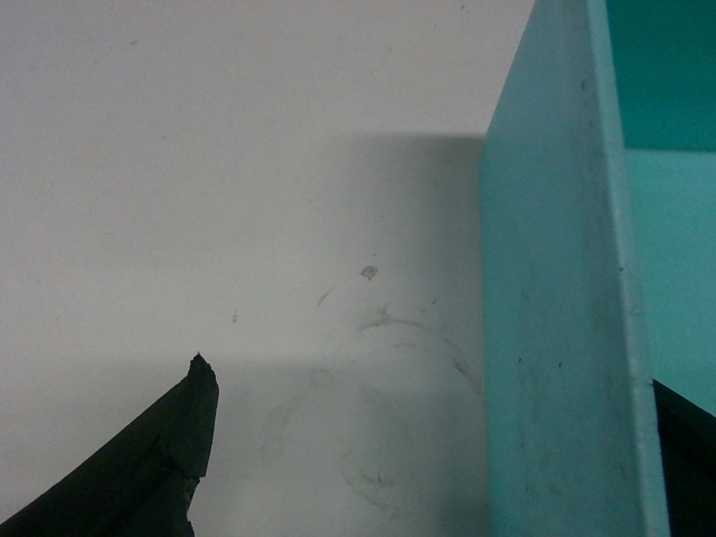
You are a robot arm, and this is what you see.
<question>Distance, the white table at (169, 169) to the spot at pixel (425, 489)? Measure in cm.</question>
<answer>15.4 centimetres</answer>
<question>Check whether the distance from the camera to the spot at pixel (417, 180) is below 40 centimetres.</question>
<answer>yes</answer>
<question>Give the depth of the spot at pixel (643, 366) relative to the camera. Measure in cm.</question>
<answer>6.1 centimetres</answer>
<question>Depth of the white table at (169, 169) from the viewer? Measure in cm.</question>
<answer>18.0 centimetres</answer>
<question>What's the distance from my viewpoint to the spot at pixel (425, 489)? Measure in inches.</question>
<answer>6.0 inches</answer>
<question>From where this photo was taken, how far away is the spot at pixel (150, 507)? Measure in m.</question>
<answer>0.074 metres</answer>
